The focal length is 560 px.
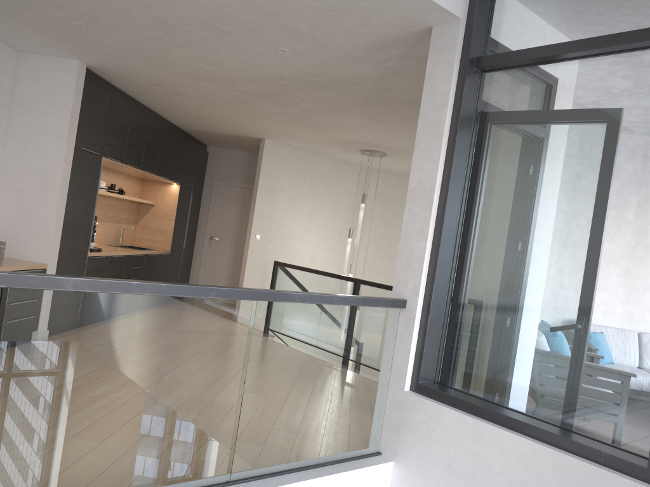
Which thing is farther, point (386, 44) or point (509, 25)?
point (386, 44)

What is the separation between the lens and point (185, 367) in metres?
2.35

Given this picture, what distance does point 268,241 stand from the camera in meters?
8.43

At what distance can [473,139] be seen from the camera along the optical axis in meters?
3.19

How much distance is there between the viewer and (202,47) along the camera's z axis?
4369mm

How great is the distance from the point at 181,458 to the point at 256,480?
17.1 inches

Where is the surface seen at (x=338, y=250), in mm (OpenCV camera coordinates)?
(227, 122, 9379)

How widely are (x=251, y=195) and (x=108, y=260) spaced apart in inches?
143

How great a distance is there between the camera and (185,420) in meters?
2.37

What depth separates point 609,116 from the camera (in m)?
2.64

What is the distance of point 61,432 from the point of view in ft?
6.72

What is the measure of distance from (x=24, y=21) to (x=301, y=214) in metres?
4.98

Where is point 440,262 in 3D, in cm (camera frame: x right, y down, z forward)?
(64, 11, 314)

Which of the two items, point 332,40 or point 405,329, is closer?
point 405,329

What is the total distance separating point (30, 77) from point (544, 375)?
16.9 ft

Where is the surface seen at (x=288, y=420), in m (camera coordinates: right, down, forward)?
(-0.18, 0.86, 2.75)

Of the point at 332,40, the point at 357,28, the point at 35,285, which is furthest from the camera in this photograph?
the point at 332,40

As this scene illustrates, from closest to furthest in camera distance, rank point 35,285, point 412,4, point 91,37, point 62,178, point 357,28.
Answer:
point 35,285, point 412,4, point 357,28, point 91,37, point 62,178

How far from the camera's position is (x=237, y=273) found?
9836 millimetres

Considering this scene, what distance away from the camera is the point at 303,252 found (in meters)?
8.88

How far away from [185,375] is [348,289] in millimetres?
4065

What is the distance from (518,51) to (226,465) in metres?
2.52

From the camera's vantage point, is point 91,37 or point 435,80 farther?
point 91,37
